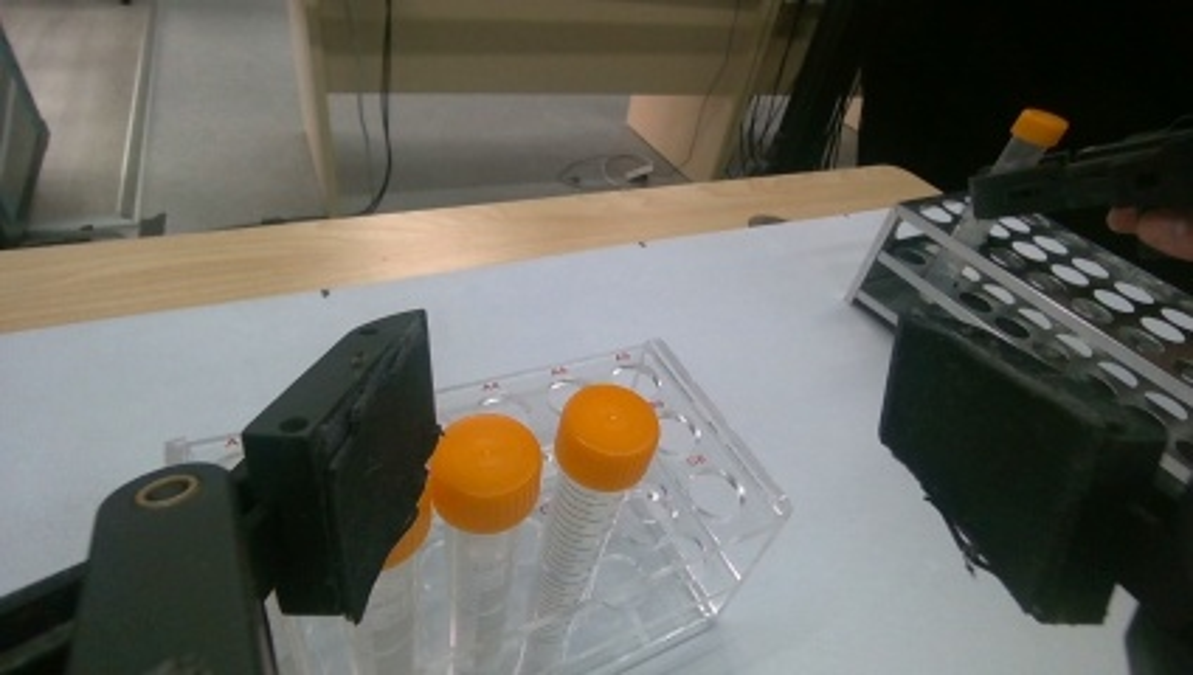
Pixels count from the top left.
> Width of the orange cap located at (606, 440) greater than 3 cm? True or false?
false
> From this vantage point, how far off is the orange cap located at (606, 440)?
12.2 cm
